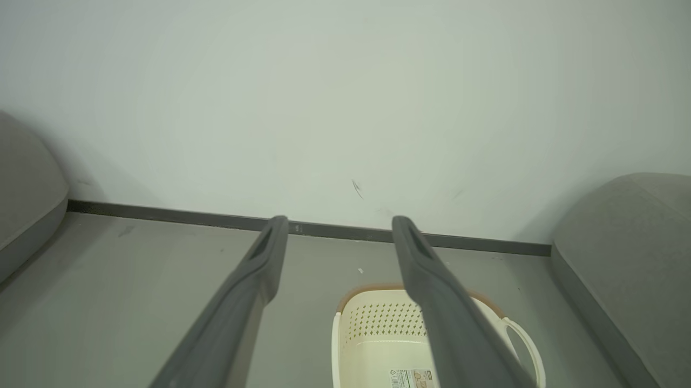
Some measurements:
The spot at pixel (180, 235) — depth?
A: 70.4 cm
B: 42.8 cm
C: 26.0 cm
A
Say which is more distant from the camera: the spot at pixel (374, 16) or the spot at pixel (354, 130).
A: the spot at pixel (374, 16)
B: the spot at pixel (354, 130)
B
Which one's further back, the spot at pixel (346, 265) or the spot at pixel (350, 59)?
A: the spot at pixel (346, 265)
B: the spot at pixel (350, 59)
A
